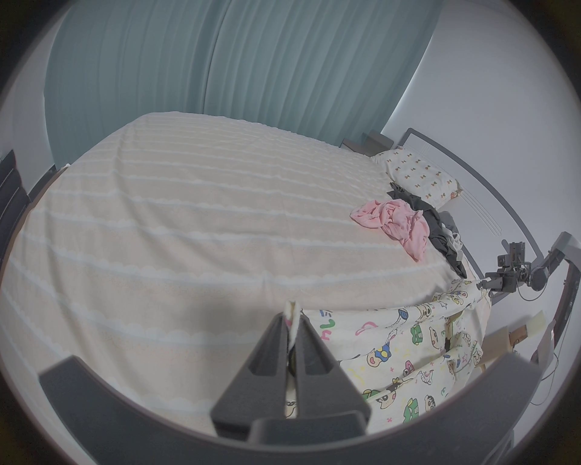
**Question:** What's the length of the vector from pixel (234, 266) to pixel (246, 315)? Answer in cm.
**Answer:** Approx. 7.3 cm

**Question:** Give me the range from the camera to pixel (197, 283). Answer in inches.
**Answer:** Approx. 7.3 in

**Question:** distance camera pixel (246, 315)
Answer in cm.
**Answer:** Approx. 17.9 cm

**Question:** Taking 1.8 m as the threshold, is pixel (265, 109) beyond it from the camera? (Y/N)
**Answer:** N

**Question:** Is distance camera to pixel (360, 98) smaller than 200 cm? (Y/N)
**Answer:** Y

